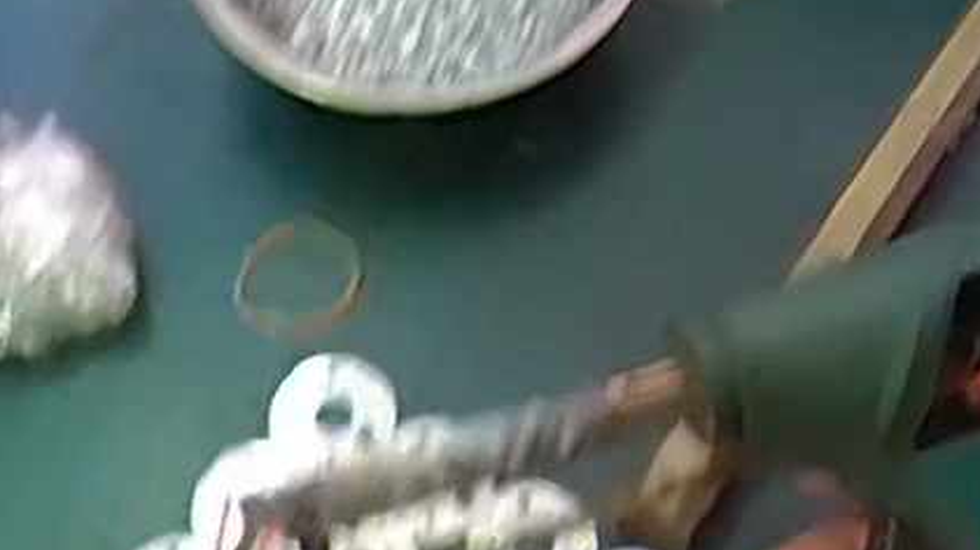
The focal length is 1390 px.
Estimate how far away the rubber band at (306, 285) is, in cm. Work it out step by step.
Opposite edges: (233, 279), (365, 279)
Physical span ~ 3.5 cm
Apparent span = 365 - 233 = 132 px
Distance from the camera = focal length * physical span / apparent span = 1390 * 3.5 / 132 = 36.9 cm
